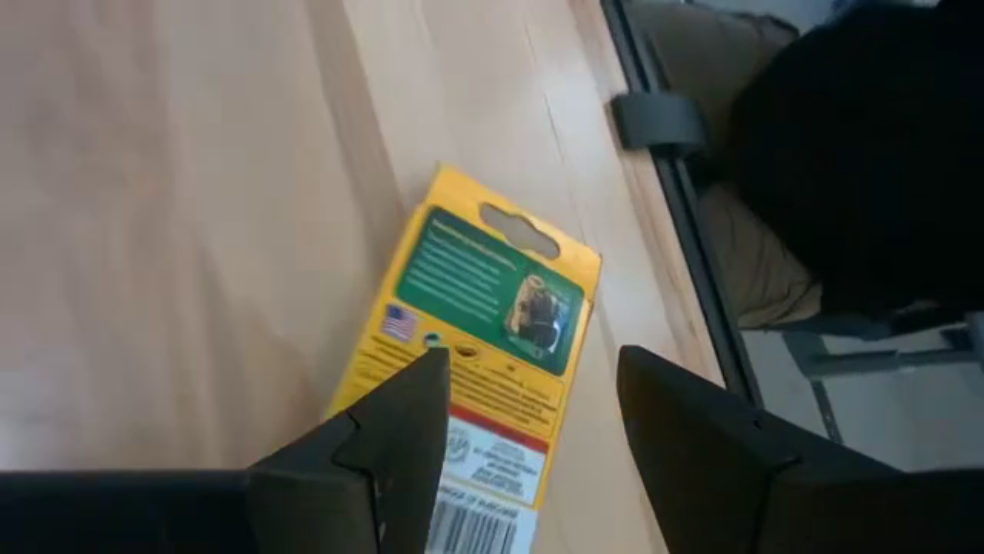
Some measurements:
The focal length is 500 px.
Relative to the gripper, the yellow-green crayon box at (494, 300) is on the left.
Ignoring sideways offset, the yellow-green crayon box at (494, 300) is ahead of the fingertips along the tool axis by 50 millimeters.
